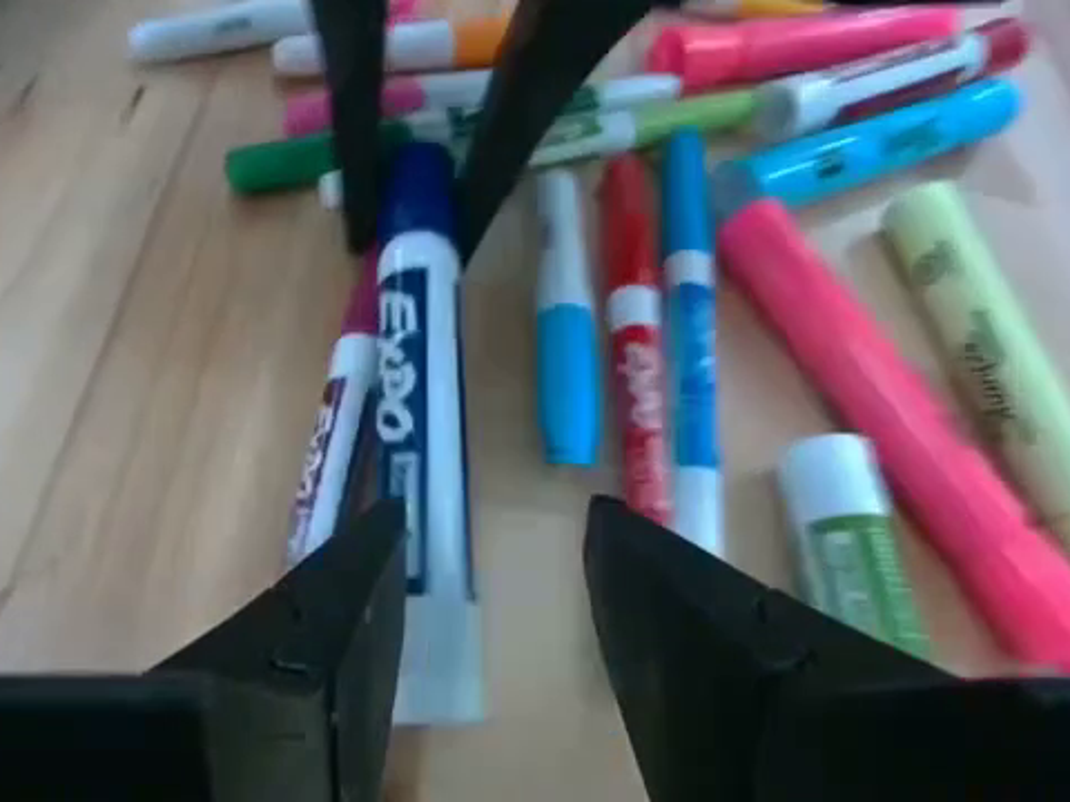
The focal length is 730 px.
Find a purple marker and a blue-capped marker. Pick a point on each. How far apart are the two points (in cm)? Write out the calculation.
Purple marker: at (333, 453), depth ≈ 13.7 cm
Blue-capped marker: at (567, 335), depth ≈ 15.5 cm
Gap in the image plane ≈ 5.3 cm
Depth gap = 15.5 - 13.7 = 1.8 cm
Distance = sqrt(gap in the image plane^2 + depth gap^2) = sqrt(5.3^2 + 1.8^2) = 5.6 cm
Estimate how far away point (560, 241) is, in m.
0.173
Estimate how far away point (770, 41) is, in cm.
22.2
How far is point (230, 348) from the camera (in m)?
0.155
